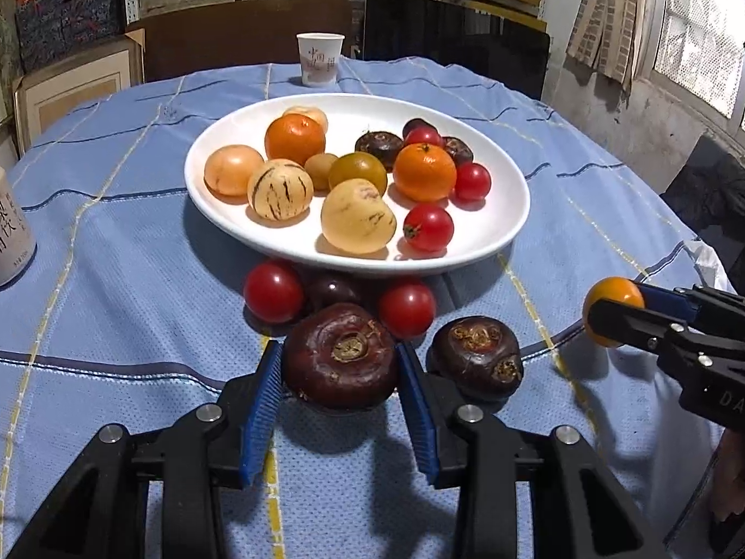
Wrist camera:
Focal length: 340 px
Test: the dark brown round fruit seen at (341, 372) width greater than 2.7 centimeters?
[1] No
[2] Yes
2
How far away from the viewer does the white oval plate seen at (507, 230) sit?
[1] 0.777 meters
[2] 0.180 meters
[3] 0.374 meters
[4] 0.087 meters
2
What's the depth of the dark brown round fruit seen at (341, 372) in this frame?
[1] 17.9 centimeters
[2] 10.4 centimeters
2
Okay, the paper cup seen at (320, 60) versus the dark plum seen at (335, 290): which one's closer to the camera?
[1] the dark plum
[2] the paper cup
1
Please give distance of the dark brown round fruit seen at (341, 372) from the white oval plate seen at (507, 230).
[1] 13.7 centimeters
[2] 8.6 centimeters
1
